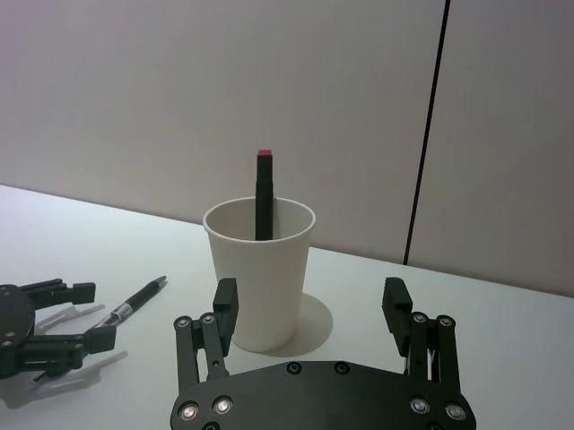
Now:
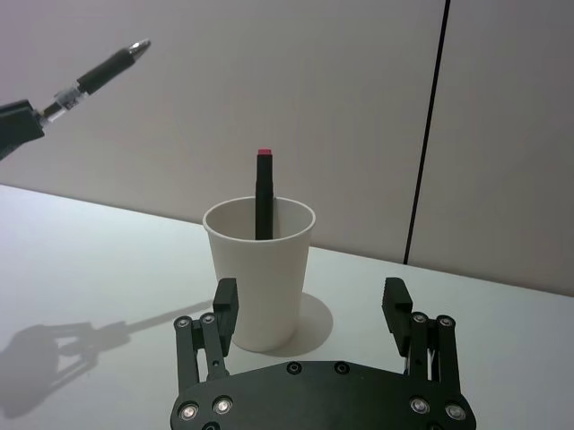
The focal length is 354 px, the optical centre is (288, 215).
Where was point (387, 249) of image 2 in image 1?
[387, 249]
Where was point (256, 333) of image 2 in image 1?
[256, 334]
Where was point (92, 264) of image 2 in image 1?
[91, 265]
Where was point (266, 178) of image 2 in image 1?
[266, 178]
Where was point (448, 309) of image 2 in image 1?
[448, 309]
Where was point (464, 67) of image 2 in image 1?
[463, 68]
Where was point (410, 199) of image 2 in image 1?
[409, 199]
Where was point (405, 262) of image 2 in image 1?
[405, 262]
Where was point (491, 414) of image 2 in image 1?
[490, 414]
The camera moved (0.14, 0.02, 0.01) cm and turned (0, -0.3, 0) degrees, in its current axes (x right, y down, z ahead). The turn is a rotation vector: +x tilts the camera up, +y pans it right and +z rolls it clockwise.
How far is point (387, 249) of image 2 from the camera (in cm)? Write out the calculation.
Match in image 1: (387, 249)
Lens distortion: small
Without the rotation = (387, 249) rotated by (0, 0.3, 0) degrees = (389, 249)
Parallax in x = 389 - 387 = 2 px, too small to triangulate
Depth by eye: about 43.2 cm
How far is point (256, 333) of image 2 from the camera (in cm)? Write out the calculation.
Match in image 1: (256, 334)
Lens distortion: small
Without the rotation = (256, 334) rotated by (0, 0.3, 0) degrees = (258, 334)
Parallax in x = 258 - 256 = 2 px, too small to triangulate
Depth by eye: about 28.4 cm
